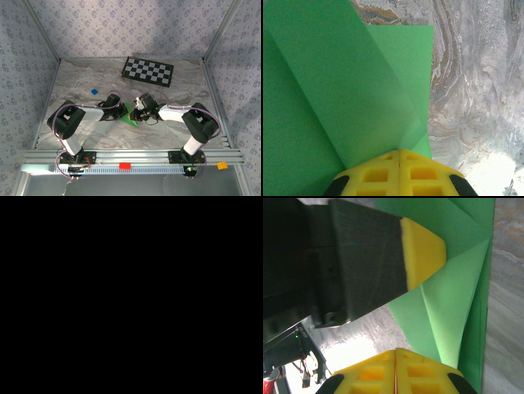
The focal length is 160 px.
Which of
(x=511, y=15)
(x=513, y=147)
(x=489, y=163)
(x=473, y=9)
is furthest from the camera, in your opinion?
(x=513, y=147)

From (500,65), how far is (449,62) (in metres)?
0.110

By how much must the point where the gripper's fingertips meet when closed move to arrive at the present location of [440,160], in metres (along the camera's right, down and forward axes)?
(0.036, 0.017, 0.041)

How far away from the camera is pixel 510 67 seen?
20.9cm

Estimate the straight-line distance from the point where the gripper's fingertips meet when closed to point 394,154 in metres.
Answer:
0.013

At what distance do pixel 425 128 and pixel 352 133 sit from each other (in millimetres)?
53

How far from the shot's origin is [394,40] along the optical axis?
72 millimetres

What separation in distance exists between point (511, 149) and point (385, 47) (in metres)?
0.432

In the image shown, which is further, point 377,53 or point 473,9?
point 473,9

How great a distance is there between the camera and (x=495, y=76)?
0.587ft

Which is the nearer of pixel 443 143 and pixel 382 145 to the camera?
pixel 382 145

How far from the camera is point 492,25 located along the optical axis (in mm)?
141

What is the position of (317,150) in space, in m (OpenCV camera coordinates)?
(-0.030, 0.020, 0.061)

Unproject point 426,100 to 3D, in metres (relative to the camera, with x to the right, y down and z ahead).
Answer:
(0.019, 0.001, 0.099)

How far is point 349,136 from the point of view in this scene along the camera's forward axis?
68 millimetres

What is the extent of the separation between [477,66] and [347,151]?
129 millimetres

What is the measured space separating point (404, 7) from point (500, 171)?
40.8cm

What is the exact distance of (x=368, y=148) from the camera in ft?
0.247

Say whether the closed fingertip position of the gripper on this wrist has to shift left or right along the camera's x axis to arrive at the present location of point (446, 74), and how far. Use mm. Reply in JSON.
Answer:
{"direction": "right", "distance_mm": 34}

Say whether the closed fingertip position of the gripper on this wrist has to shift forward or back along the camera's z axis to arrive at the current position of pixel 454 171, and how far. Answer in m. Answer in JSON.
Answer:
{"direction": "back", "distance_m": 0.027}

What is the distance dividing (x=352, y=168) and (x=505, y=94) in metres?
0.233

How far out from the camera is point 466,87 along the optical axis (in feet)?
0.442

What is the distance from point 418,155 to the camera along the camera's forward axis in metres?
0.081

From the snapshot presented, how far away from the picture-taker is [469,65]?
0.129 metres

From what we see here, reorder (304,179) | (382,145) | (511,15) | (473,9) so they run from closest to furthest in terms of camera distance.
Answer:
(304,179), (382,145), (473,9), (511,15)

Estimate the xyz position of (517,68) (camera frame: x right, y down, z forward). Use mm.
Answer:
(182, -44, 236)

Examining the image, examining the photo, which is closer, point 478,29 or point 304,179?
point 304,179
